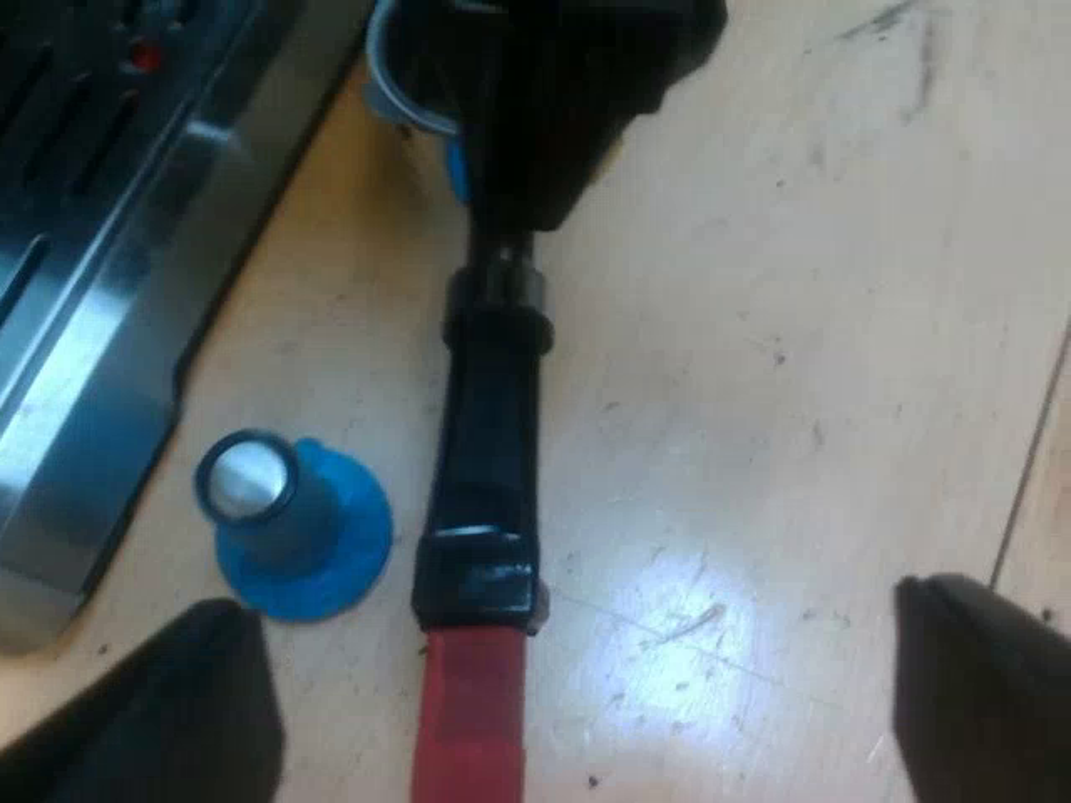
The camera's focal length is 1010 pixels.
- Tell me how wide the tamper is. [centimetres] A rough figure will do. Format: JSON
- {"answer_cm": 5}
